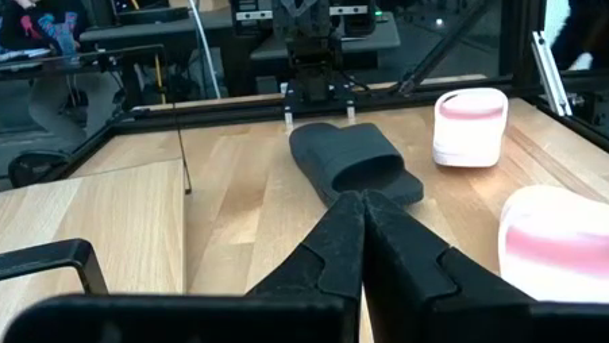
If the outer pink slide near (574, 250) and the black slide near (349, 158) traded places, would the black slide near (349, 158) end up to the right or left of the outer pink slide near (574, 250)? right
If horizontal pixel positions are counted from the image's right edge, is the outer pink slide near (574, 250)'s value smaller or larger than the gripper's? smaller
